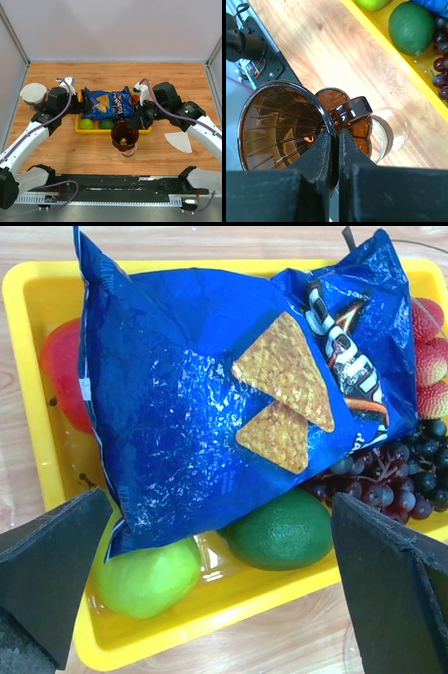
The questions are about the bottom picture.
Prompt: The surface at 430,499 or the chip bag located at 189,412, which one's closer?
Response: the chip bag located at 189,412

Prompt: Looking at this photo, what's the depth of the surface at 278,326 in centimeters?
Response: around 23.5 cm

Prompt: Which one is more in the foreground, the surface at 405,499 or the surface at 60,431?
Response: the surface at 60,431

